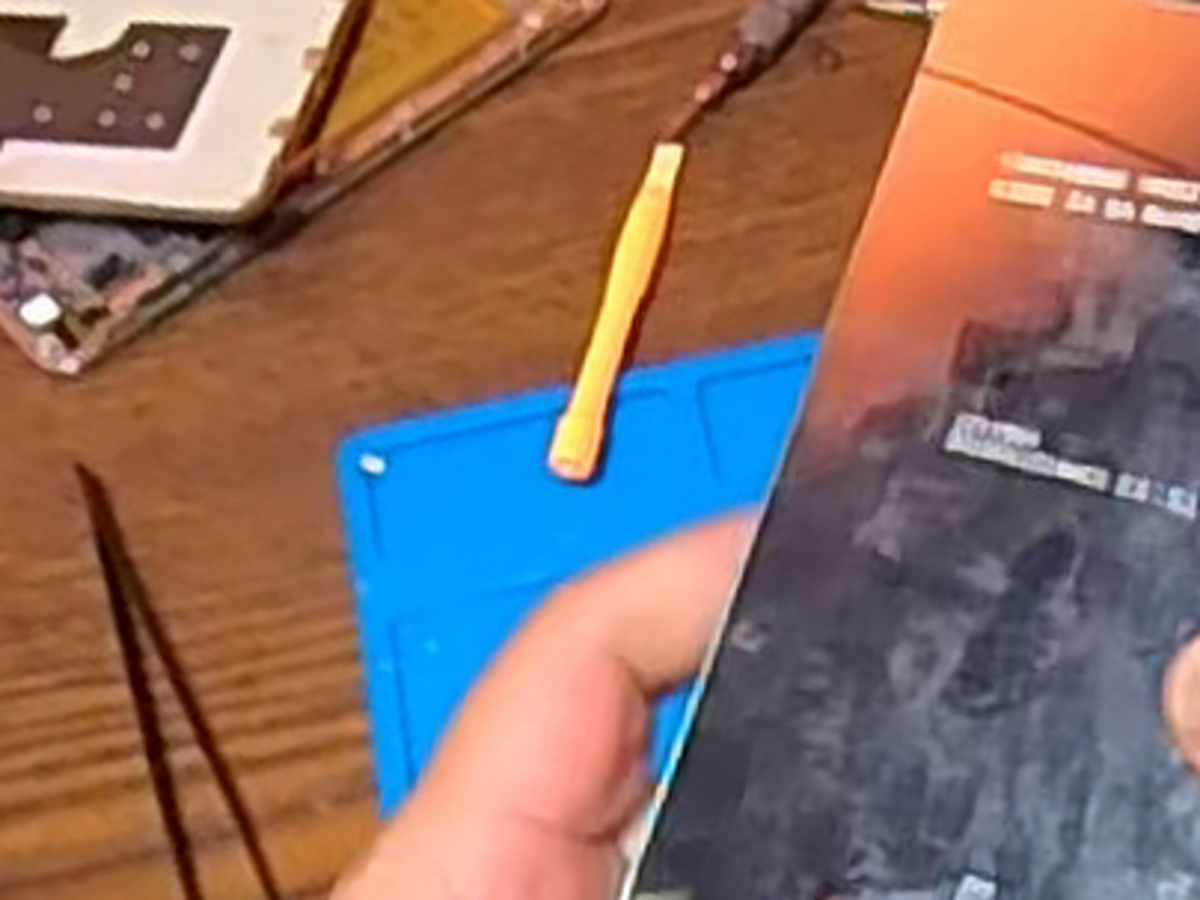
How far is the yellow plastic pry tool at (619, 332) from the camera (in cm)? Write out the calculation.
Opposite edges: (670, 139), (567, 482)
Actual size across the line of sight: about 7.0 cm
Size in pixels = sqrt((670 - 567)^2 + (482 - 139)^2) = 358 px
Focal length: about 2260 px
Distance = focal length * actual size / size in pixels = 2260 * 7.0 / 358 = 44.2 cm
